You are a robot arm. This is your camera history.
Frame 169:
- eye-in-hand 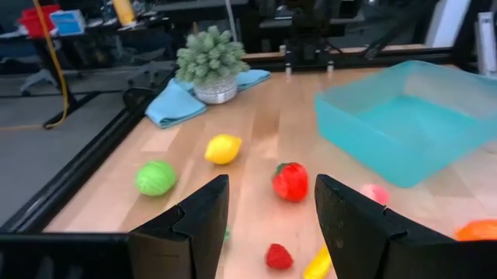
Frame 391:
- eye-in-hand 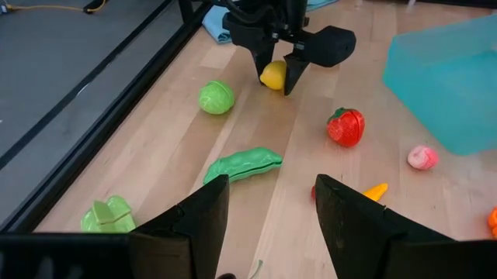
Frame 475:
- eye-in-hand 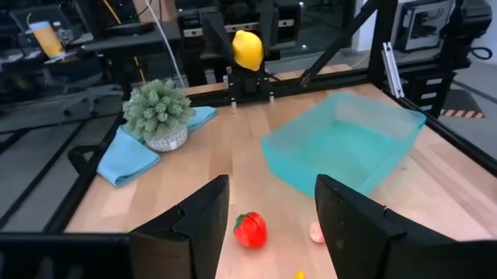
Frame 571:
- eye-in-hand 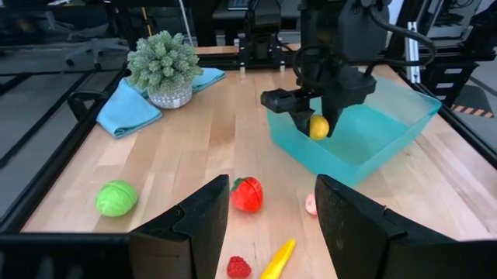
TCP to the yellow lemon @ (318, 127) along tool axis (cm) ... 29.7
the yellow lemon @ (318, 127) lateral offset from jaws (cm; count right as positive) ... +9.9
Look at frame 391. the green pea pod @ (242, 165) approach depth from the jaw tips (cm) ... 16.6
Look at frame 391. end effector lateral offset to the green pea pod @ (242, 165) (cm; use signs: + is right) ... -2.0
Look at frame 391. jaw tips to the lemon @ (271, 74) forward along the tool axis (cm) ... 28.5
